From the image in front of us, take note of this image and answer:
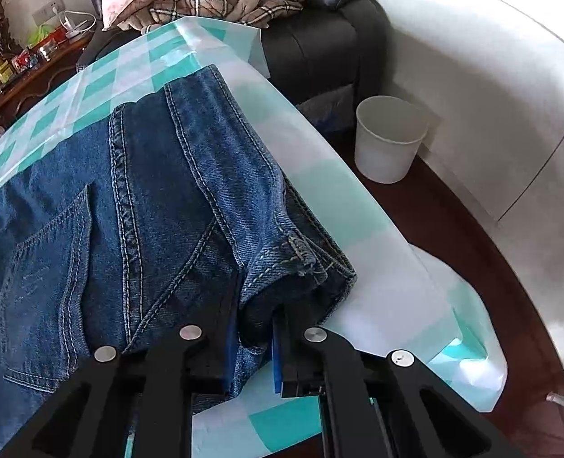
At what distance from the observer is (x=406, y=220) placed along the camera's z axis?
2.798 feet

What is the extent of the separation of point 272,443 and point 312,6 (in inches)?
35.87

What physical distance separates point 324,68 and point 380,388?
2.529 feet

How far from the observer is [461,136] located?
2.262ft

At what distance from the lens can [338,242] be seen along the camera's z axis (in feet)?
0.482

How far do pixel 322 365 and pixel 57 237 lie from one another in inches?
7.79

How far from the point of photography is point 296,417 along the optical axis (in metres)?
0.109

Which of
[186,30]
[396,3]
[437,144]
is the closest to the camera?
[186,30]

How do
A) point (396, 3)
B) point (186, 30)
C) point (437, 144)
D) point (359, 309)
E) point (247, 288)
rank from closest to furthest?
point (247, 288) < point (359, 309) < point (186, 30) < point (396, 3) < point (437, 144)

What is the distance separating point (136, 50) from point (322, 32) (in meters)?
0.494

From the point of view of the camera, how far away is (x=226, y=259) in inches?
5.02

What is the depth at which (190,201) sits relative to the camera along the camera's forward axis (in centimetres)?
14.2

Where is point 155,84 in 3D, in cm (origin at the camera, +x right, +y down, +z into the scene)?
(-14.0, -16.2, 25.9)

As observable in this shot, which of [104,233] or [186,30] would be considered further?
[186,30]

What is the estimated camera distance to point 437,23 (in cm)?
51.0

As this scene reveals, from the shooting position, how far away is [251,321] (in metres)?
0.096

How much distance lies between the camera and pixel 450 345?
114 millimetres

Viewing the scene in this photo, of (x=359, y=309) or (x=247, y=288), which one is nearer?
(x=247, y=288)

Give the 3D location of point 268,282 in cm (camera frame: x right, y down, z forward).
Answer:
(-0.5, 1.8, 9.5)

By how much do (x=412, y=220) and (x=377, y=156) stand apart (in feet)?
0.790

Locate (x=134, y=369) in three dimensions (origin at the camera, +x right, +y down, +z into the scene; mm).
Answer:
(-40, 40, 62)

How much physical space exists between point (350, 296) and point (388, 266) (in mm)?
26

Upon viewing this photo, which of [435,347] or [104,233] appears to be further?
[104,233]
